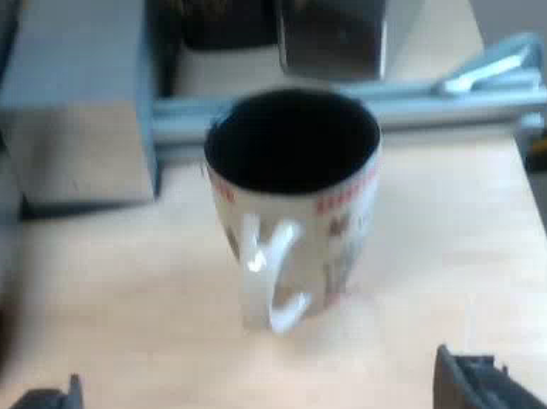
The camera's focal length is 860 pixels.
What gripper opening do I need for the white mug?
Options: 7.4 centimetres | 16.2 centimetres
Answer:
7.4 centimetres
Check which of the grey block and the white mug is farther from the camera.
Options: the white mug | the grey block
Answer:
the grey block
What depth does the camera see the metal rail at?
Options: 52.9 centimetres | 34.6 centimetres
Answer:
52.9 centimetres
